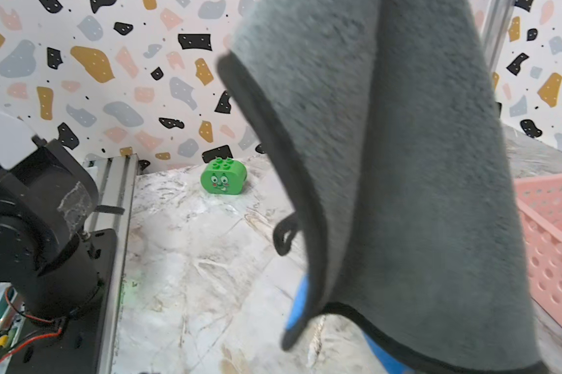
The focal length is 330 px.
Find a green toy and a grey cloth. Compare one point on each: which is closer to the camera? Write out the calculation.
Green toy: pixel (226, 172), depth ≈ 47.3 cm
Grey cloth: pixel (354, 70), depth ≈ 8.4 cm
Compare the depths: 8.4 < 47.3
Answer: grey cloth
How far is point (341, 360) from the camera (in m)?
0.288
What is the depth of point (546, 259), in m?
0.314
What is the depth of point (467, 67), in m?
0.096
